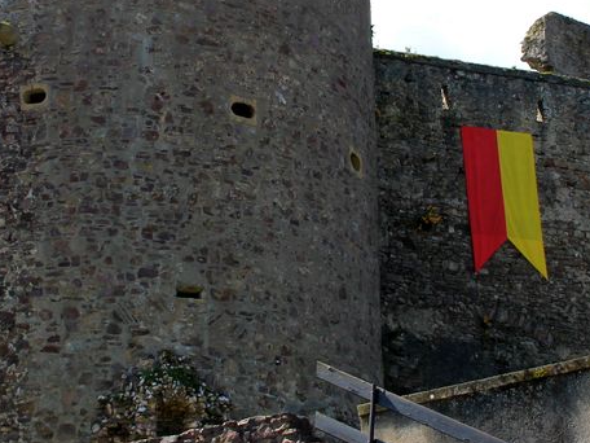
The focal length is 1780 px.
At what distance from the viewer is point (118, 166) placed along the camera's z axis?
14.6 meters

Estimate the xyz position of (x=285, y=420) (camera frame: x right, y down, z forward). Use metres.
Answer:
(-0.06, 1.24, 11.23)

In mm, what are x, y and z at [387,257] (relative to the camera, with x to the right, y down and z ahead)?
(943, 362, 18172)

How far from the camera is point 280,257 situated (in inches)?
577

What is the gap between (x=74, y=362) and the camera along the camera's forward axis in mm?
13847

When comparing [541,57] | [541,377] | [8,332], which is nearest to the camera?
[541,377]

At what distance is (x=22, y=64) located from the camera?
15181 mm

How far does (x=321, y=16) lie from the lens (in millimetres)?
16151

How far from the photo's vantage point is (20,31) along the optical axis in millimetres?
15357

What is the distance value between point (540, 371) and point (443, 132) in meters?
7.58

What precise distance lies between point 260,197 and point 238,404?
1834 millimetres

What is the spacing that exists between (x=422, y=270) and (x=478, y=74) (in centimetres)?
277

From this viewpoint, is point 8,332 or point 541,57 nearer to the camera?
point 8,332

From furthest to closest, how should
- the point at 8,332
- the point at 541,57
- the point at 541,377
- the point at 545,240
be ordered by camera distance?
the point at 541,57 > the point at 545,240 > the point at 8,332 > the point at 541,377

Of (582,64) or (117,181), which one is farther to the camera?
(582,64)

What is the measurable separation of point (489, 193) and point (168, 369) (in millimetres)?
6249

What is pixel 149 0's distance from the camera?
1534 centimetres

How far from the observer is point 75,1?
50.3 ft

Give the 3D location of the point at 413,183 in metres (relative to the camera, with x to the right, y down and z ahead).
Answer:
(1.24, -0.40, 18.70)

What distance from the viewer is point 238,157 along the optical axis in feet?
48.8

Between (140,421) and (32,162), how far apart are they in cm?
248

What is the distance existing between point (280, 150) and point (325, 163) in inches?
20.6
